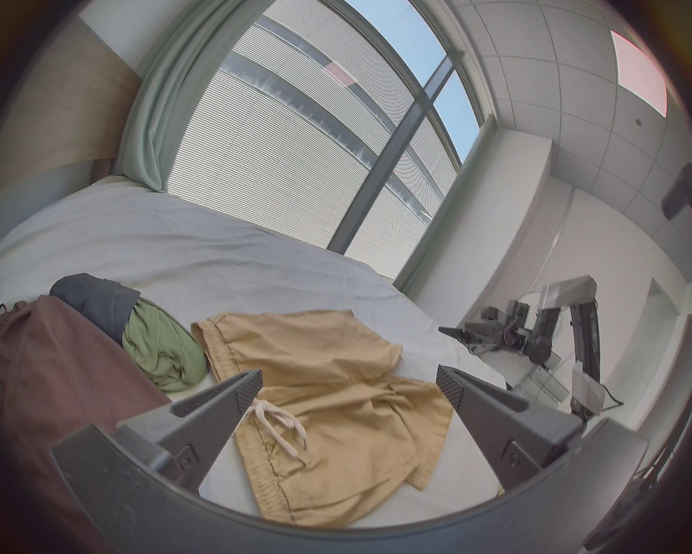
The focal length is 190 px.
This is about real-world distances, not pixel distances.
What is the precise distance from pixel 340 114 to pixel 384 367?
1.471 metres

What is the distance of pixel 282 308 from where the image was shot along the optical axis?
451mm

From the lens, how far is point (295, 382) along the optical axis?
25.4 centimetres

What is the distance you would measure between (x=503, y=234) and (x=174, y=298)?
241.5 cm

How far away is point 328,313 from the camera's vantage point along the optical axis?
0.541 m

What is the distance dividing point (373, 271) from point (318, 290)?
106.1 centimetres

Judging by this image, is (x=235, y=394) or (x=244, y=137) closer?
(x=235, y=394)

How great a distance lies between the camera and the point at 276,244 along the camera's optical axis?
0.876 metres

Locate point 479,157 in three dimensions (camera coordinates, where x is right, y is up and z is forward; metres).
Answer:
(1.616, 1.447, 1.702)

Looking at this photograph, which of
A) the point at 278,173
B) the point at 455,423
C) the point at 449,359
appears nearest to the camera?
the point at 455,423

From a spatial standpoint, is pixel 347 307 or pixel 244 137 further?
pixel 244 137

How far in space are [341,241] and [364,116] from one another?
99.8 centimetres

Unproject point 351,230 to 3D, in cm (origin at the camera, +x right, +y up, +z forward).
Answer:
(4.3, 38.0, 147.9)

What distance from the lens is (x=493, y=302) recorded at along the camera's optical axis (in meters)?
2.030

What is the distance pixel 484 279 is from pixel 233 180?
2.322 metres

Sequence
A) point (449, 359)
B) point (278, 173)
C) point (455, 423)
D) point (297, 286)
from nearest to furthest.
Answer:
point (455, 423) < point (297, 286) < point (449, 359) < point (278, 173)

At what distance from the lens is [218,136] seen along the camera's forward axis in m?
0.724

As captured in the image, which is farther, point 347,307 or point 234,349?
point 347,307

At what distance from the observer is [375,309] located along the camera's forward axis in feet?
2.632

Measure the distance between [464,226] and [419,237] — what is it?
530mm

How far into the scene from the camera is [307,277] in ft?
2.352

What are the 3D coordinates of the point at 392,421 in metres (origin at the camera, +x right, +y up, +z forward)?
(0.081, -0.250, 0.269)

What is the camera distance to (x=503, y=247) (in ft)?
5.155
